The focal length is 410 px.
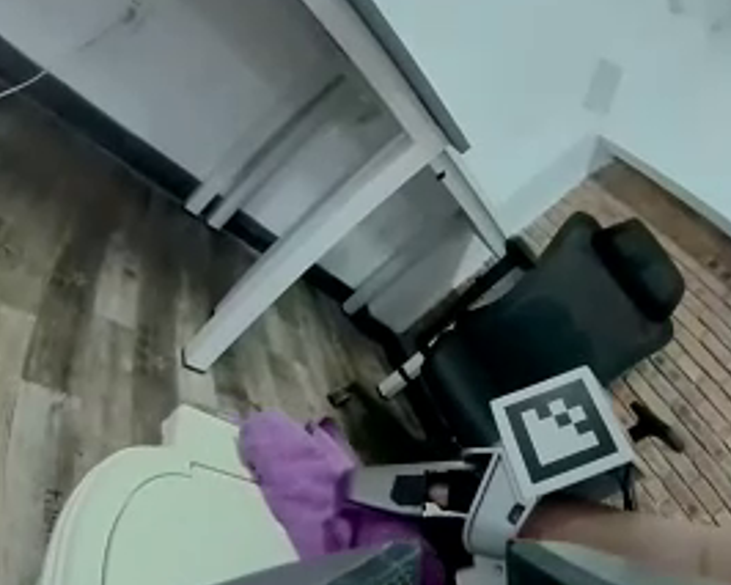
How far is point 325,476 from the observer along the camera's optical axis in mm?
286

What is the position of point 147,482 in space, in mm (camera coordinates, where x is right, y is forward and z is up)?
(-126, 216, -102)

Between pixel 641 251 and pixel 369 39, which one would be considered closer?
pixel 369 39

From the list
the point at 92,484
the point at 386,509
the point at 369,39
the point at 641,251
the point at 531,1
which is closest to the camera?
the point at 92,484

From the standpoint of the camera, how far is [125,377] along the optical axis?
29.87 inches

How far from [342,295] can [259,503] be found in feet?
5.507

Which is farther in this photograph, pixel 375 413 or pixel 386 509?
pixel 375 413

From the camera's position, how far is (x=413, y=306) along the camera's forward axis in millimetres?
1954

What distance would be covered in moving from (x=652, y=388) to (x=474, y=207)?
2.826 ft

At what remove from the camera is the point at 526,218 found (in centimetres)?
179.5

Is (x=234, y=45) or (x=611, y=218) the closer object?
(x=234, y=45)

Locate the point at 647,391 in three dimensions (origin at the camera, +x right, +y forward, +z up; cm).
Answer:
(93.7, 116.4, -32.3)

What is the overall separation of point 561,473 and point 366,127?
1403 mm

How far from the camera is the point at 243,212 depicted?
1.544 metres

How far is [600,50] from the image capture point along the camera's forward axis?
1.447m

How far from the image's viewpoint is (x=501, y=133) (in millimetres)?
1575

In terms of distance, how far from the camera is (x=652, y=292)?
3.503ft

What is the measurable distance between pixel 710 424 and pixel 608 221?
0.925 m

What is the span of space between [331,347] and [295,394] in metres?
0.408

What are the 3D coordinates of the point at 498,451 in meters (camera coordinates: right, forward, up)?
(0.071, 0.209, -0.088)

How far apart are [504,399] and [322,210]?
66.7cm

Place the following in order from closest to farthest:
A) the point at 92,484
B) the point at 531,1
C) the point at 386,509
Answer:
the point at 92,484, the point at 386,509, the point at 531,1

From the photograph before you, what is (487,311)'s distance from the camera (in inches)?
46.13
